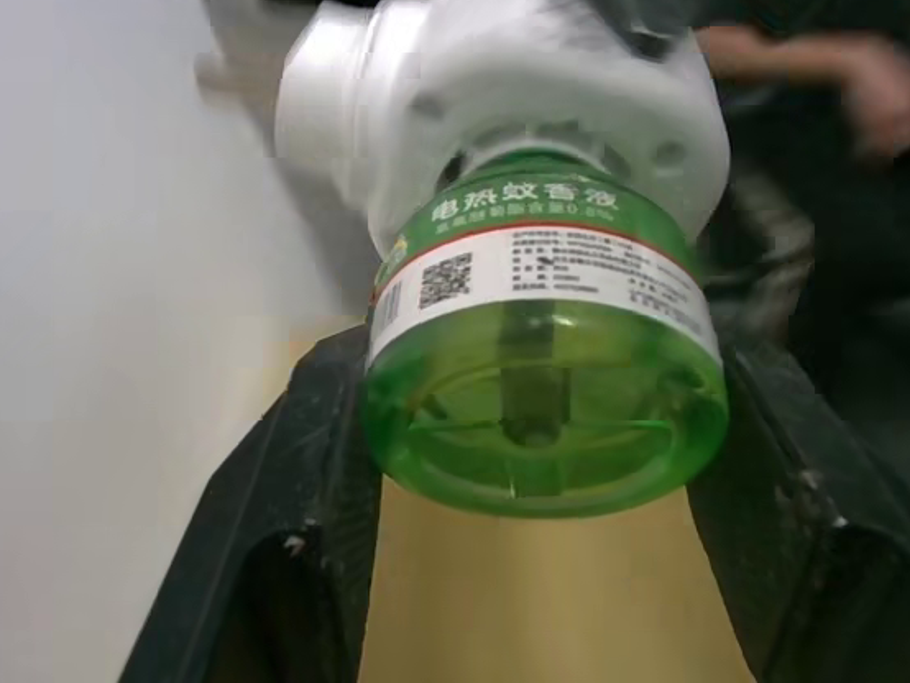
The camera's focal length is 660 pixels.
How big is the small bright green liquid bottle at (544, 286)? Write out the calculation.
True span ≈ 4.5 cm
Edges: (544, 153), (544, 516)
Span in pixels = 516 - 153 = 363 px
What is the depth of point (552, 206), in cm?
7.1
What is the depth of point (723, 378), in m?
0.070
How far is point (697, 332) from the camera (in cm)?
6.8
